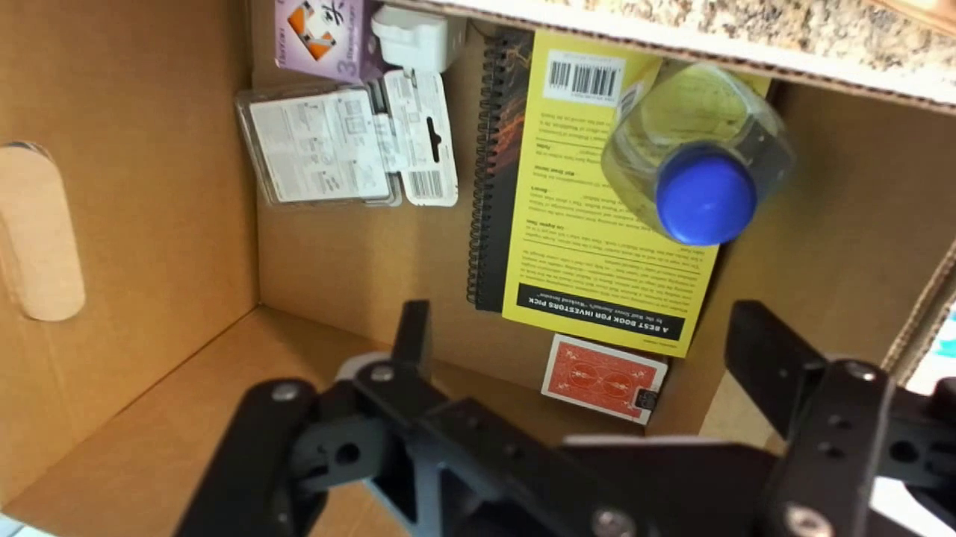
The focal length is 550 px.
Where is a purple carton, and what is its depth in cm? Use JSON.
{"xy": [326, 42], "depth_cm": 34.7}
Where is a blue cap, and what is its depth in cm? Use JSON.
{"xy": [705, 200], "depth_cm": 17.2}
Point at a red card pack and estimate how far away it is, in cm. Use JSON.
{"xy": [599, 377], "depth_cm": 45.3}
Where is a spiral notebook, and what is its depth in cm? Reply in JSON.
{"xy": [509, 45], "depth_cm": 36.9}
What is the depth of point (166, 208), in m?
0.391
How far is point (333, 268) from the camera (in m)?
0.501
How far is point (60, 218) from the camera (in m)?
0.298
